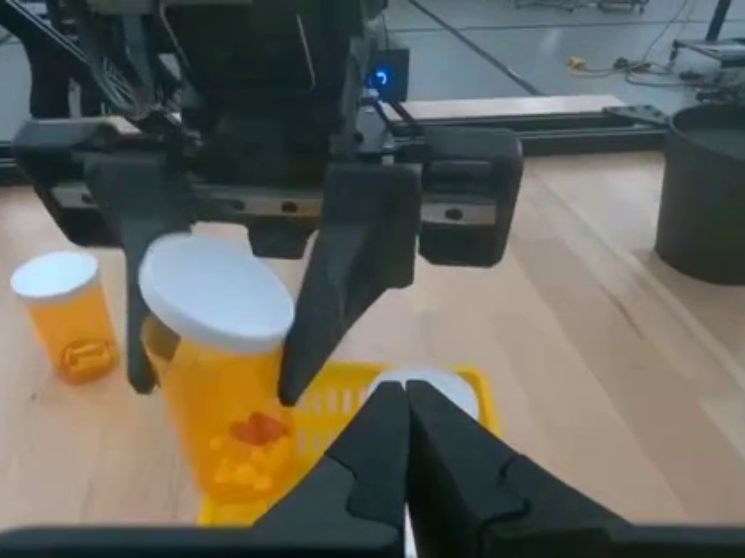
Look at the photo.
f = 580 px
gripper aperture needed for the white cap located at 216,294? Use cm. A rough figure will do.
4

Taking depth into account, what's the distance between the basket located at 335,398 and the white cap located at 216,294? Use cm. A rough figure will do.
12

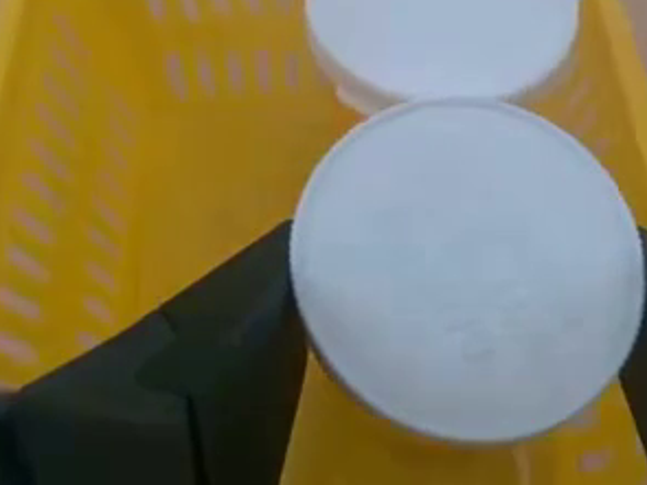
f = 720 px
Taking depth into account, what's the distance between the basket located at 159,117 and the white cap located at 466,257? Use cm. A rough figure will do.
11

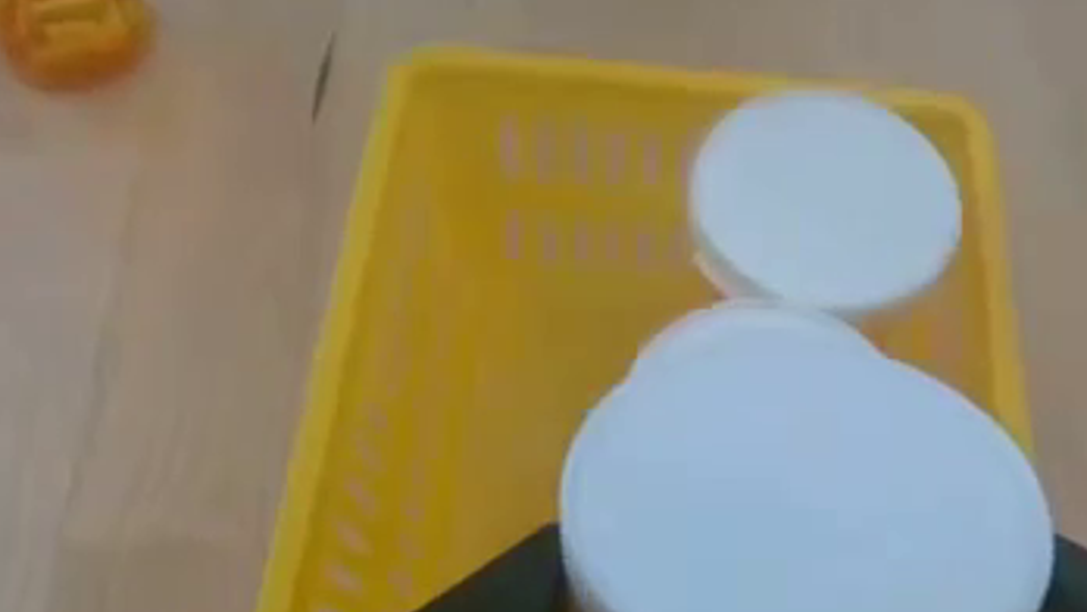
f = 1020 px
Taking depth into account, what's the distance between the white cap located at 823,188 and the pill bottle located at 807,541? Use cm. A rough figure will do.
8

